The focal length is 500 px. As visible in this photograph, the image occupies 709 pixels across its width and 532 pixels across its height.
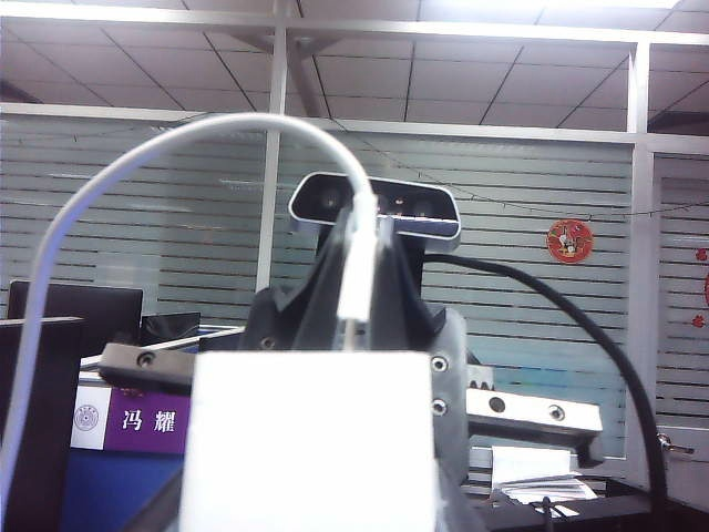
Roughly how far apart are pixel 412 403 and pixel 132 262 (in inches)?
46.23

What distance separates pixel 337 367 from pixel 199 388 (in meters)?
0.023

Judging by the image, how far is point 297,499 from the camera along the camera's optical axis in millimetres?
81

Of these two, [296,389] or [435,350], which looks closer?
[296,389]

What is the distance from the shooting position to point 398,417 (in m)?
0.085

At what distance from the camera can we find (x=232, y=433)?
82 millimetres

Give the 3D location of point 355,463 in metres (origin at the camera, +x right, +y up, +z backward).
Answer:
(-0.001, -0.032, -0.082)

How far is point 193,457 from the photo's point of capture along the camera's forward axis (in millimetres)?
81

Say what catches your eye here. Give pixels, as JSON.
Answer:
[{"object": "Type-C charging cable", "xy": [357, 261]}]

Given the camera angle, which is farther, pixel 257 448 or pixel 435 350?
pixel 435 350

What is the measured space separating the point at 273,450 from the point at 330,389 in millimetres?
13

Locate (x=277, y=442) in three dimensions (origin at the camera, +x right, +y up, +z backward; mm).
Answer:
(-14, -29, -82)

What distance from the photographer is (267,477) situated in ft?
0.265

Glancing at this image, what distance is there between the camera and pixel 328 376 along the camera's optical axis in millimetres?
86

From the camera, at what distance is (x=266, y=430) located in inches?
3.25

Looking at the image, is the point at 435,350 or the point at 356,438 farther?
the point at 435,350

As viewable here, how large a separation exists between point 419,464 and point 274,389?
0.027m

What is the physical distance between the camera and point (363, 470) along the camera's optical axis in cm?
8.2
